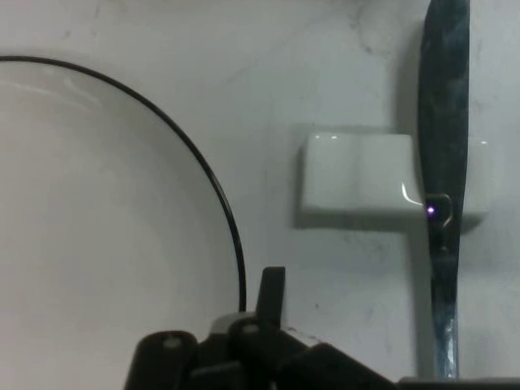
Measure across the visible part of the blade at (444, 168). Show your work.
Physical span ~ 1.5 cm
Endpoints: (422, 168), (466, 168)
Apparent span = 466 - 422 = 44 px
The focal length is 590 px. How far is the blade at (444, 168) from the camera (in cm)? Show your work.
Depth = focal length * physical span / apparent span = 590 * 1.5 / 44 = 20.1 cm
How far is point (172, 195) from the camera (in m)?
0.227
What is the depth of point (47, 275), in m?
0.223
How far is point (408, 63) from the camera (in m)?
0.237
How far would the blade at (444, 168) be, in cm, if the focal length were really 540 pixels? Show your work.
Depth = focal length * physical span / apparent span = 540 * 1.5 / 44 = 18.4 cm
